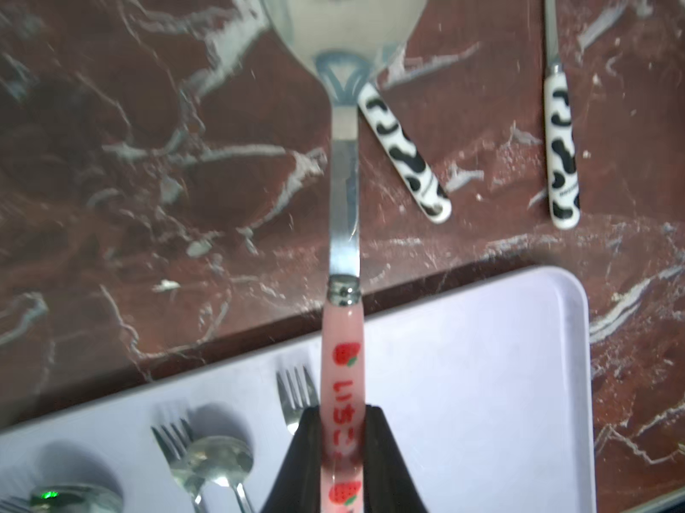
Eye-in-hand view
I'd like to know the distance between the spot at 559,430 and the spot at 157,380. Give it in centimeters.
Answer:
28.4 cm.
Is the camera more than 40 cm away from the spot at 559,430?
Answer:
No.
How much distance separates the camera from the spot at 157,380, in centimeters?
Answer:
16.9 cm.
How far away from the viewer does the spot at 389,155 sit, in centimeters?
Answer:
15.8 cm.
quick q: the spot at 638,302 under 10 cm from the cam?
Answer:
No.
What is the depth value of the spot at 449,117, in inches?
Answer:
6.5 in.
